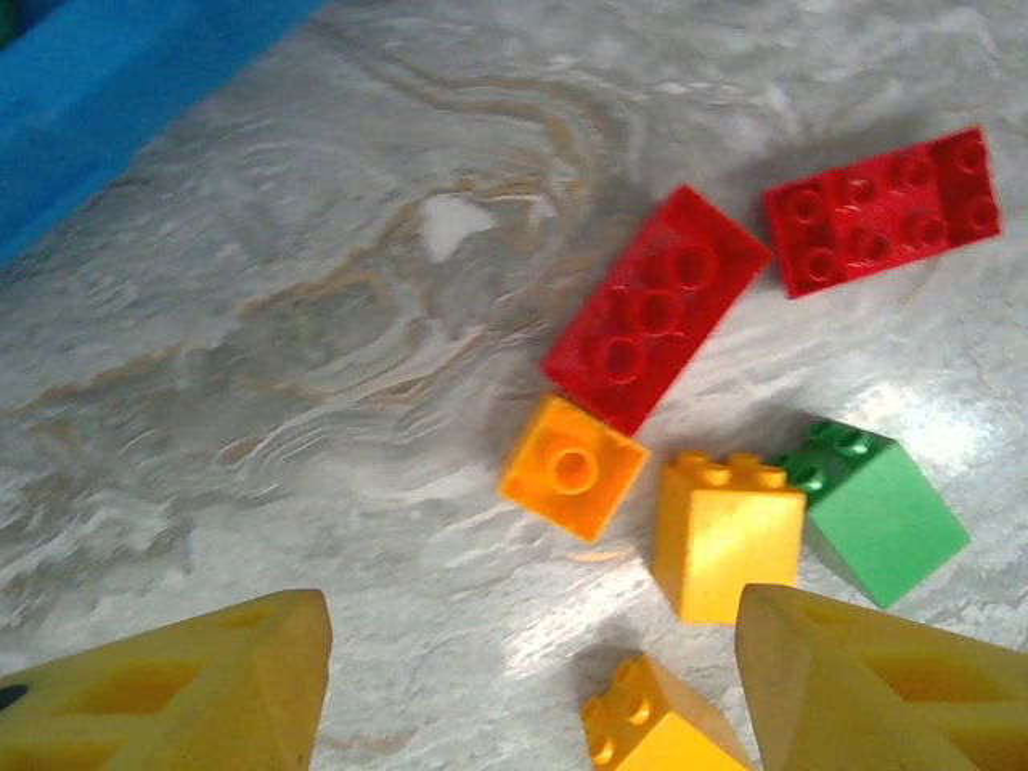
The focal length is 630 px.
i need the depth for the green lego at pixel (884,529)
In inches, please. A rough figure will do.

about 7 in

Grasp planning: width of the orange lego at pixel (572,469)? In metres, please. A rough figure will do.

about 0.03 m

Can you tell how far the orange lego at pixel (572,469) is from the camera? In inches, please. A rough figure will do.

about 7 in

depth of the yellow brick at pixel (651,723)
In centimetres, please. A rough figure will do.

about 18 cm

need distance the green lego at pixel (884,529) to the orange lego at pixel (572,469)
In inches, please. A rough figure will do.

about 3 in

